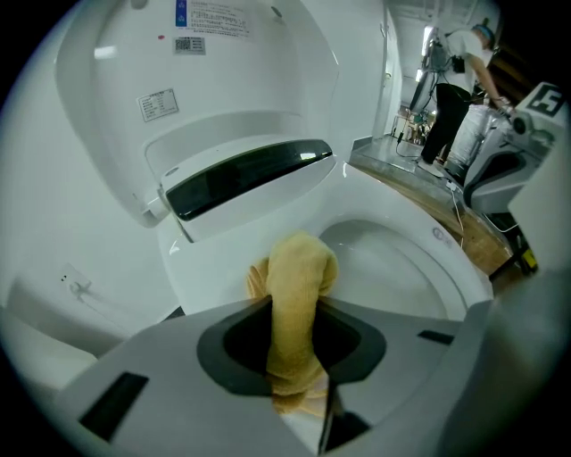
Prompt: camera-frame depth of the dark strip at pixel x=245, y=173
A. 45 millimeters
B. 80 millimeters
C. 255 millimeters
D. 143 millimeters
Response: D

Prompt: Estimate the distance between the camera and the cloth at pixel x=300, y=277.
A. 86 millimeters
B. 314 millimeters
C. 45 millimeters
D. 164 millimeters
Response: A

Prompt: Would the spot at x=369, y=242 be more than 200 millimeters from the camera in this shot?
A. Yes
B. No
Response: A

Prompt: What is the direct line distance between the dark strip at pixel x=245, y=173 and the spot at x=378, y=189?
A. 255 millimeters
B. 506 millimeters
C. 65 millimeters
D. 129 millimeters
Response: A

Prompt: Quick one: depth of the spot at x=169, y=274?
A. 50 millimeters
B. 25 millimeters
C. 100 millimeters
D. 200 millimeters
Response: C

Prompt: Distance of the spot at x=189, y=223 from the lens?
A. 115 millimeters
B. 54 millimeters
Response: A

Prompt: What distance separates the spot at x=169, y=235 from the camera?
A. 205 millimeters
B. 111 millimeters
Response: B

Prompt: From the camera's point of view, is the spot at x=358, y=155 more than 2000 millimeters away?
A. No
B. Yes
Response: A

